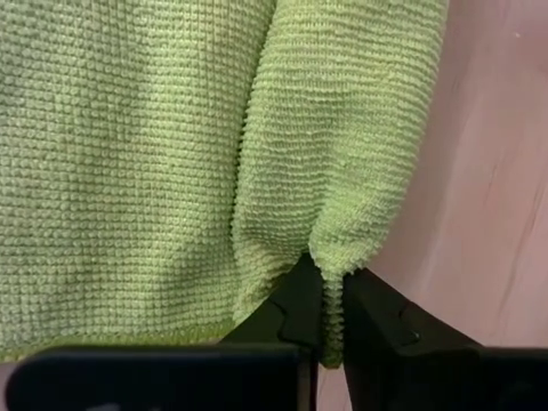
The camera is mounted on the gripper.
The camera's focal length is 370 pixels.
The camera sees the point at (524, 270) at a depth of 15.4 cm.
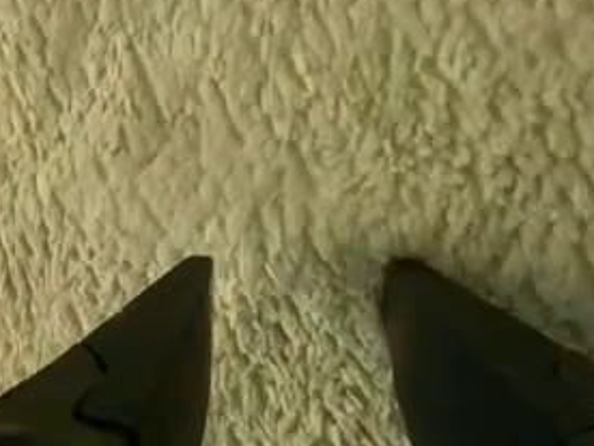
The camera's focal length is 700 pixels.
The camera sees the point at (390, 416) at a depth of 10.9 cm.
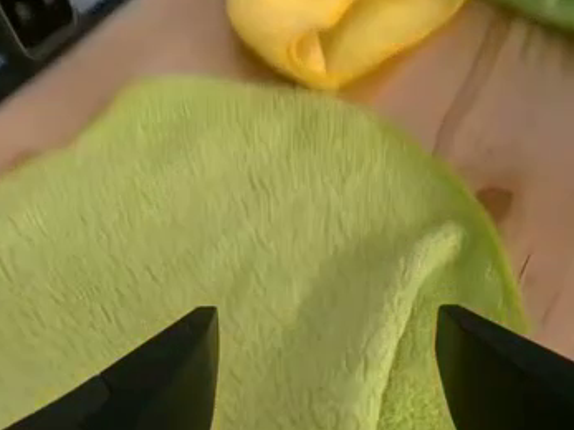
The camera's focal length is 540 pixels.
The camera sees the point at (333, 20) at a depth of 29.8 cm.
